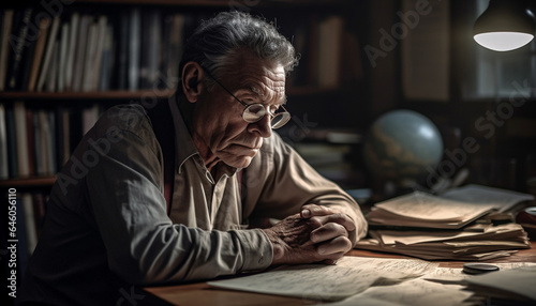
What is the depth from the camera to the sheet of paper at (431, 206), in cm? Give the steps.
Edges: (371, 210), (492, 206)
Physical span across the view ≈ 35.3 cm
Span in pixels = √((492 - 371)² + (210 - 206)²) = 121 px
Focal length ≈ 540 px
Depth = focal length · physical span / span in pixels = 540 · 35.3 / 121 = 157.5 cm
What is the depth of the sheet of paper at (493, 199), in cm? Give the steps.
Edges: (441, 195), (533, 199)
Physical span across the view ≈ 30.6 cm
Span in pixels = √((533 - 441)² + (199 - 195)²) = 92 px
Depth = focal length · physical span / span in pixels = 540 · 30.6 / 92 = 179.6 cm
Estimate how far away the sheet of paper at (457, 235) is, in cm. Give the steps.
Edges: (377, 239), (524, 231)
Physical span across the view ≈ 38.3 cm
Span in pixels = √((524 - 377)² + (239 - 231)²) = 147 px
Depth = focal length · physical span / span in pixels = 540 · 38.3 / 147 = 140.7 cm
